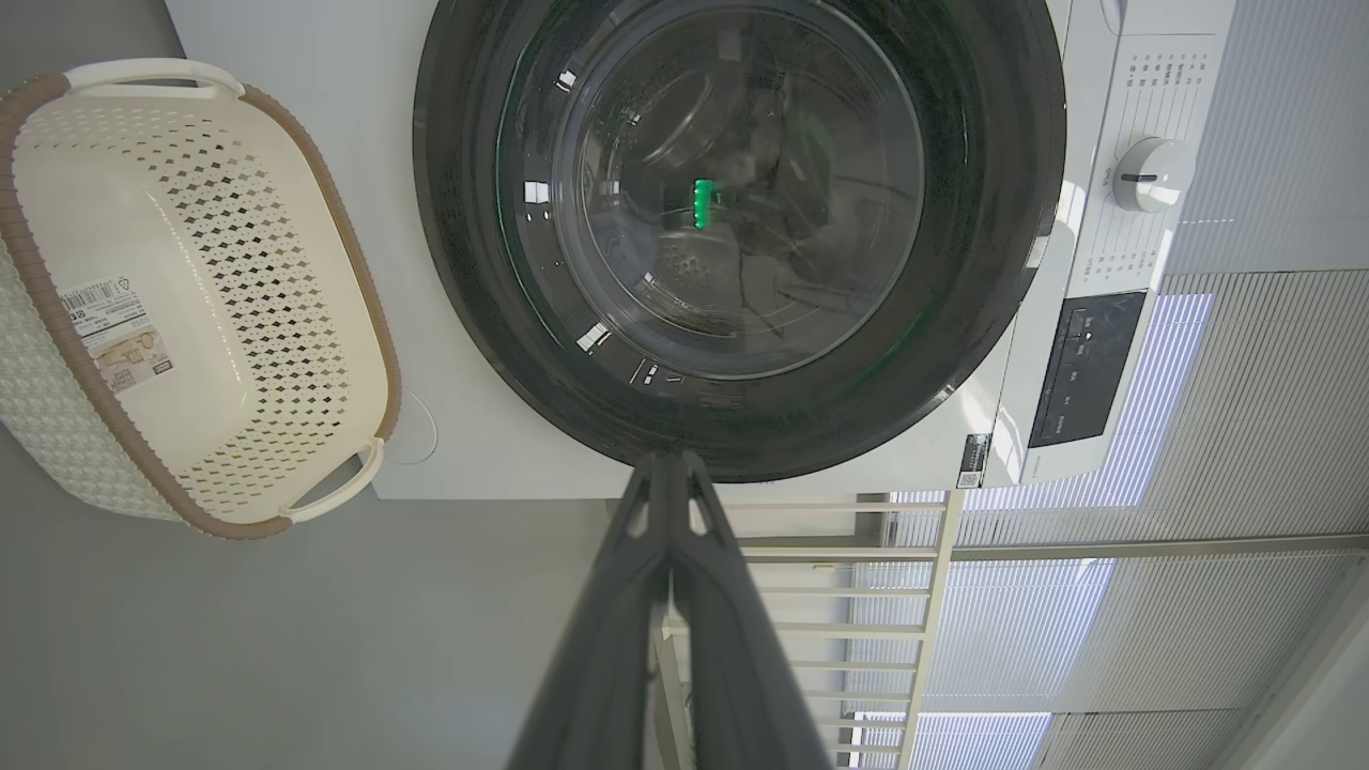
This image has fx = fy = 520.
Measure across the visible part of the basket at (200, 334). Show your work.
Real span ≈ 27.1 cm
Endpoints: (200, 63), (200, 528)
Span in the image = 528 - 63 = 465 px
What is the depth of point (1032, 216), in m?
0.34
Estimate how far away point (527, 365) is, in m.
0.43
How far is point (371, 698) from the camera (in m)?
0.58
